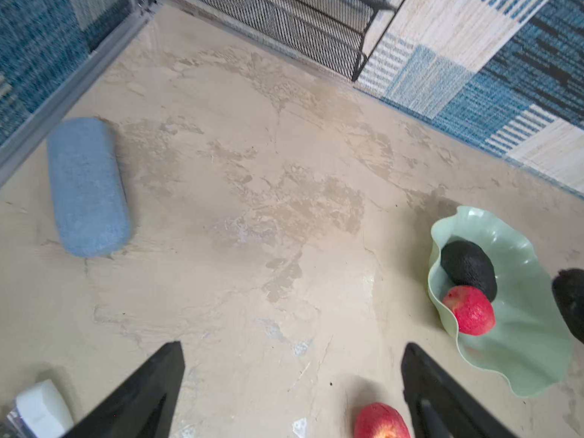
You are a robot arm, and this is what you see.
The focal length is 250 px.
Q1. What displacement of the pale green fruit bowl @ x=525, y=348, in camera-frame left/right, up/down and forward/back, would make it coincide with the red apple @ x=465, y=300? [mm] Use signs: + is right and up and forward.
A1. (-96, 69, -19)

Q2. The dark avocado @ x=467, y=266 right or left of gripper?
A2. right

Q3. If the dark avocado were slid to the pale green fruit bowl @ x=525, y=348, which way would it move in the image, down or up?
A3. down

